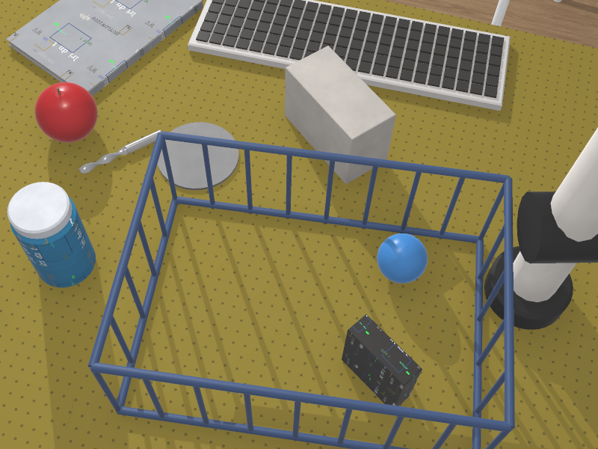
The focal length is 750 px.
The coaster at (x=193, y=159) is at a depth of 94.0 centimetres.
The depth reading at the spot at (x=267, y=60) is 101.8 centimetres.
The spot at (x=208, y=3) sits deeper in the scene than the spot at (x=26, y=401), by 29.0 centimetres.
